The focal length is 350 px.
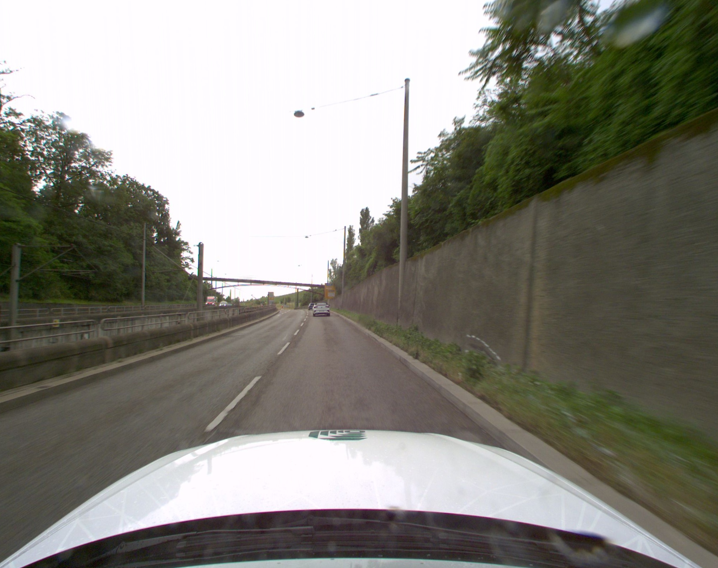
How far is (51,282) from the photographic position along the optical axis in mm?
28198

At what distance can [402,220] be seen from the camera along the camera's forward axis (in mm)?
16489

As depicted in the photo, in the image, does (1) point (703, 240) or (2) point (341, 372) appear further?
(2) point (341, 372)

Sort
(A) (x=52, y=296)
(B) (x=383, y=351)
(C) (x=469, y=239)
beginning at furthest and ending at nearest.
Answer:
1. (A) (x=52, y=296)
2. (B) (x=383, y=351)
3. (C) (x=469, y=239)

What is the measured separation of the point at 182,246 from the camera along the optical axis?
75.9m

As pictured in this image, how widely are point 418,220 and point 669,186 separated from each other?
13348 mm

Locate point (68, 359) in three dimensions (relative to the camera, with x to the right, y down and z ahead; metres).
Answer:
(-5.82, 1.49, 6.41)

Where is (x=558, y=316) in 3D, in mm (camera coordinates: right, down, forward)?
(2920, 492, 5359)

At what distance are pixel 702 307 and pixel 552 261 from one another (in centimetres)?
231

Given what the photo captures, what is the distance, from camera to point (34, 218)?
30491mm

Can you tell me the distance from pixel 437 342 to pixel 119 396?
23.4ft

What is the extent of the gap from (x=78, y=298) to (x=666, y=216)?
4397cm

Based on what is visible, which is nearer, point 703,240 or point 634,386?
point 703,240

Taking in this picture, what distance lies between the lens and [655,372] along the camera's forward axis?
375 cm

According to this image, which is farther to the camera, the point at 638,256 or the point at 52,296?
the point at 52,296

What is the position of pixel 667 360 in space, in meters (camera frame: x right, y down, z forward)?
(3.03, 0.75, 3.64)

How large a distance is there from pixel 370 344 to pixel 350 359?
3.22 metres

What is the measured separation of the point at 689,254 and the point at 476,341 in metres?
4.64

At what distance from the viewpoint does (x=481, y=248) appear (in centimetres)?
831

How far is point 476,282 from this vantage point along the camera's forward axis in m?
8.35

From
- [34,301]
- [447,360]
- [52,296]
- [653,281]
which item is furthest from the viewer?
[52,296]

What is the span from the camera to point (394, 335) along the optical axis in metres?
12.6

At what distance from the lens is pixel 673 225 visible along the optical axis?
3.80 metres
